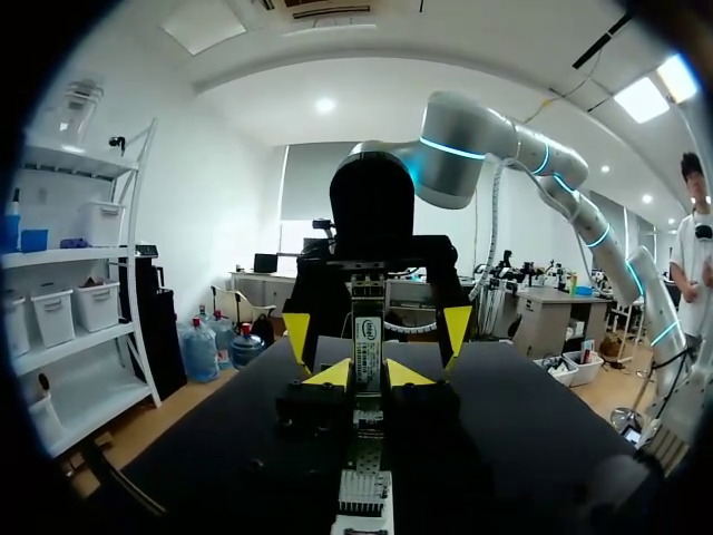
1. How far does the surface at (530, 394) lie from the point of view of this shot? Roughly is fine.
roughly 0.3 metres
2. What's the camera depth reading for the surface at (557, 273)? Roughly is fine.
roughly 2.2 metres
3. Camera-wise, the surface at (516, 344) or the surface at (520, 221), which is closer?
the surface at (516, 344)
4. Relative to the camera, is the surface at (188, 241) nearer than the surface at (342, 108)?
yes
